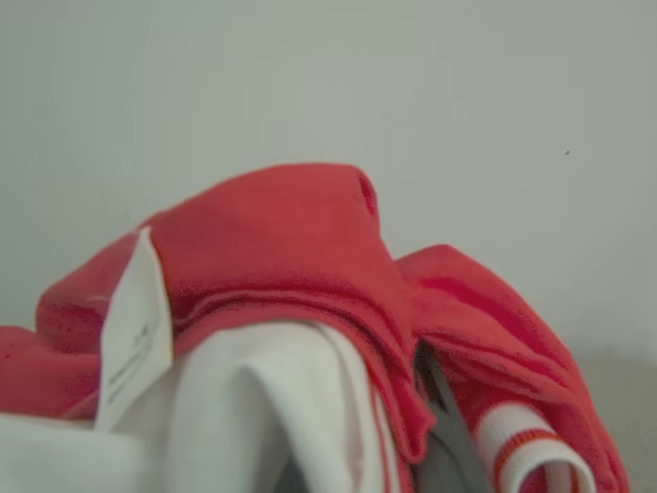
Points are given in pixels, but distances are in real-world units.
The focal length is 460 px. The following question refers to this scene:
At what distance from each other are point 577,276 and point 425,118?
1.012 ft

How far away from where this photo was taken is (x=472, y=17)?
36.4 centimetres

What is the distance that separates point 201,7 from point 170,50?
33 millimetres

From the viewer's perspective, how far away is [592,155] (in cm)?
45.7

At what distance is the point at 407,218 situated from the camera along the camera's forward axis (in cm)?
43.0

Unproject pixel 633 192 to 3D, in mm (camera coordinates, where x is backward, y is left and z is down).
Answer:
(-499, -351, -66)

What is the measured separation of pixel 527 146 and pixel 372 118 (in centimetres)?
16.2

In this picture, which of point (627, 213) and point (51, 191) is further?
point (627, 213)

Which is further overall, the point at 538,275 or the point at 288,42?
the point at 538,275

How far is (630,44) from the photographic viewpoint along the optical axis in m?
0.410

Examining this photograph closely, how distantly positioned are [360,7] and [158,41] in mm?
137

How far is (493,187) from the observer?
17.34 inches

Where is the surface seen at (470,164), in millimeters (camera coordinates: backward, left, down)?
(-423, -130, -76)

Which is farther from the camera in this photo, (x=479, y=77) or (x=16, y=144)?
(x=479, y=77)

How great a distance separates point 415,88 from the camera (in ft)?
1.240

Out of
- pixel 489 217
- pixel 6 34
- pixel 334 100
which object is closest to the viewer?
pixel 6 34

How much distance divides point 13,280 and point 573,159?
1.647ft

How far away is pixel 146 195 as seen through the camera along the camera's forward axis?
36.0 centimetres

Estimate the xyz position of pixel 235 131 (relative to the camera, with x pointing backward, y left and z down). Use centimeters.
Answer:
(-35.6, 6.8, -8.2)

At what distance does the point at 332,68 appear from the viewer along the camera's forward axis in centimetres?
35.5

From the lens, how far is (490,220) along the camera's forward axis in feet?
1.508

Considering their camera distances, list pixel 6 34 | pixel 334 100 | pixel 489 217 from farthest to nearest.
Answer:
pixel 489 217, pixel 334 100, pixel 6 34

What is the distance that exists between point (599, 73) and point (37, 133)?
1.490 feet
